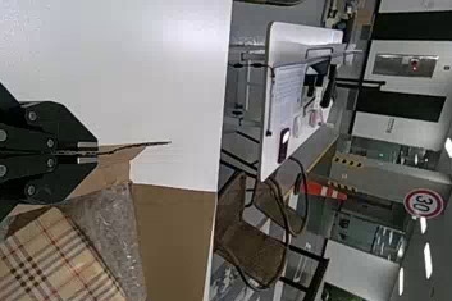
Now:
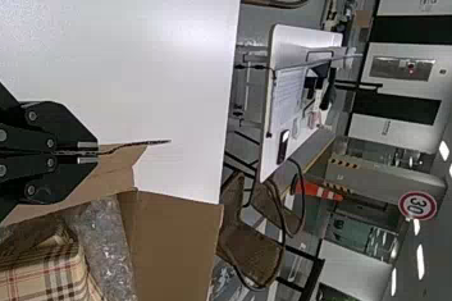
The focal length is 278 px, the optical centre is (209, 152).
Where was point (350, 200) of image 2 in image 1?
[355, 199]
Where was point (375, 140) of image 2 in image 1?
[379, 138]
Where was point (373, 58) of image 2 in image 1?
[375, 55]
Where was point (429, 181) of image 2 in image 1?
[435, 178]
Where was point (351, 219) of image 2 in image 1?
[356, 218]
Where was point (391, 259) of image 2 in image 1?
[397, 258]
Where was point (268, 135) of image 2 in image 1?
[268, 133]
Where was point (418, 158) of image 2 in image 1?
[423, 155]
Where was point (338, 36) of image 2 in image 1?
[338, 33]
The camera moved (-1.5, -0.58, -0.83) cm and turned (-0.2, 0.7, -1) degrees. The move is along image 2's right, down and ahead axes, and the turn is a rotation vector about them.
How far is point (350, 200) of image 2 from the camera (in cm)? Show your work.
Match in image 1: (355, 199)
Lens distortion: small
Without the rotation = (355, 199) rotated by (0.2, -0.7, 1) degrees = (350, 200)
Shift in x = 350 - 350 = 0 px, too small to triangulate
Estimated depth: about 926.6 cm
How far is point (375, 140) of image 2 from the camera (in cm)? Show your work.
Match in image 1: (379, 138)
Lens distortion: small
Without the rotation = (379, 138) rotated by (0.2, -0.7, 1) degrees = (375, 140)
Shift in x = 375 - 375 = 0 px, too small to triangulate
Estimated depth: about 877.2 cm
